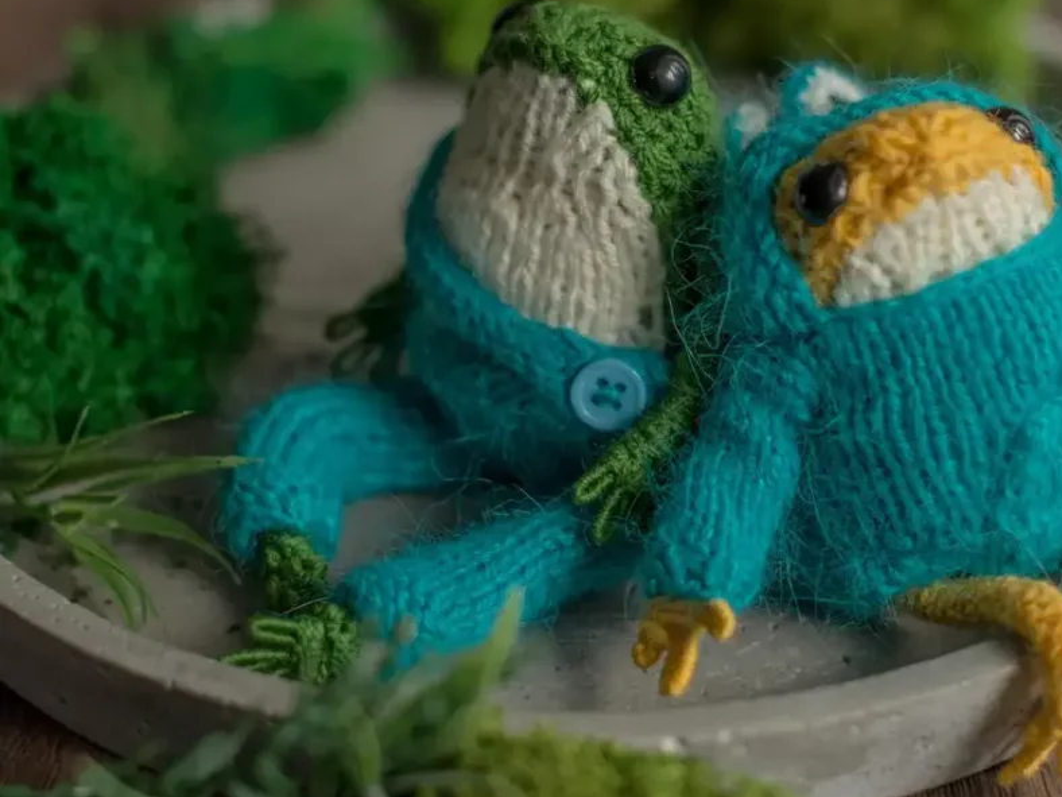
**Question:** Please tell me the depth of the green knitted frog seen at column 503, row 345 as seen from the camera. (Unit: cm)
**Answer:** About 32.9cm

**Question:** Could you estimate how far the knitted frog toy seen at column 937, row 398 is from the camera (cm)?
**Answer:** About 31.5cm

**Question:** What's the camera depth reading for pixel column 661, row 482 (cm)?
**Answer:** About 32.5cm

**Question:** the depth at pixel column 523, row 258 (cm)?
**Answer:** About 32.7cm

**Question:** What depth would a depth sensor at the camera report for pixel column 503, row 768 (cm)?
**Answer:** About 29.5cm

